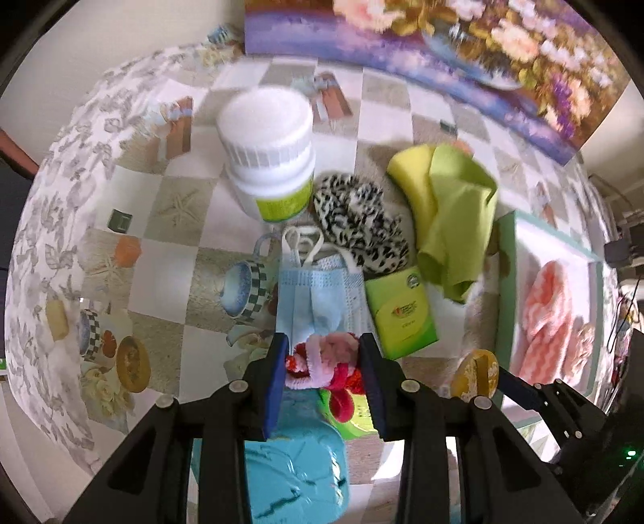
Q1. With fingers that open to 70 mm, is the furry leopard-print scrunchie at (358,214) too wide for the gripper to close around it?
A1. No

Q2. one word, left or right: which side of the furry leopard-print scrunchie at (358,214) is the rumpled lime-green cloth at (455,214) on in the picture?
A2. Right

Q3. I'm trying to figure out the layout here. Is the rumpled lime-green cloth at (455,214) on the left or the right of the crumpled pale blue face mask in the photo?
A3. Right

Q4. depth relative to the camera, the rumpled lime-green cloth at (455,214) vs the fluffy red-and-pink yarn scrunchie at (324,361): farther or closer?
A4. Farther

Q5. In camera depth, does carrying the fluffy red-and-pink yarn scrunchie at (324,361) to the furry leopard-print scrunchie at (358,214) take it farther from the lens or closer to the lens?
A5. Farther

